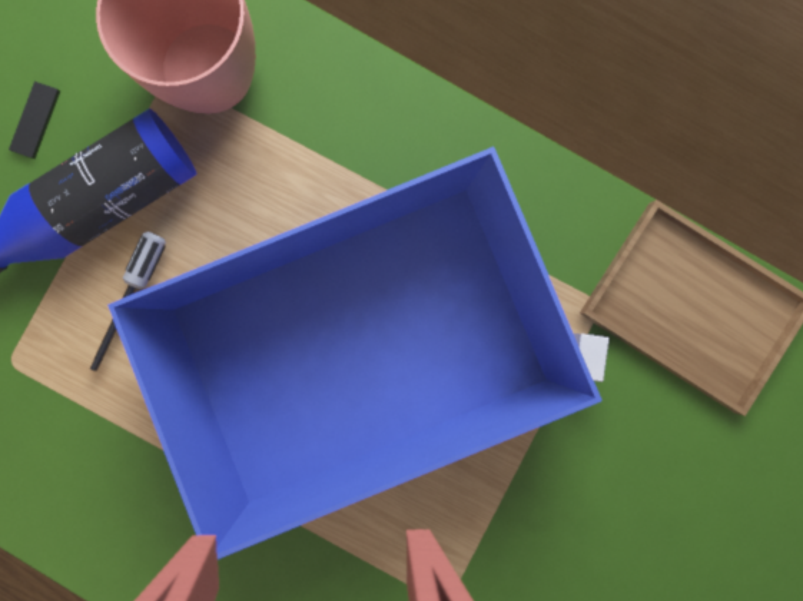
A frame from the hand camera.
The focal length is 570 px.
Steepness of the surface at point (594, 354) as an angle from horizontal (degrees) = 0
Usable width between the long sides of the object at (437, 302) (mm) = 183
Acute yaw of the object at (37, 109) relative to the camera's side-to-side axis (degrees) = 71
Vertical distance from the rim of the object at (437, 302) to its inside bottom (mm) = 115
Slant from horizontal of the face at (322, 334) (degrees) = 0
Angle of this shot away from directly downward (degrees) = 3
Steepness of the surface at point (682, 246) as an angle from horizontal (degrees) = 0
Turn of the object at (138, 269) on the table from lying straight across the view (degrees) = 66
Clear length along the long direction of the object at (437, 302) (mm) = 283
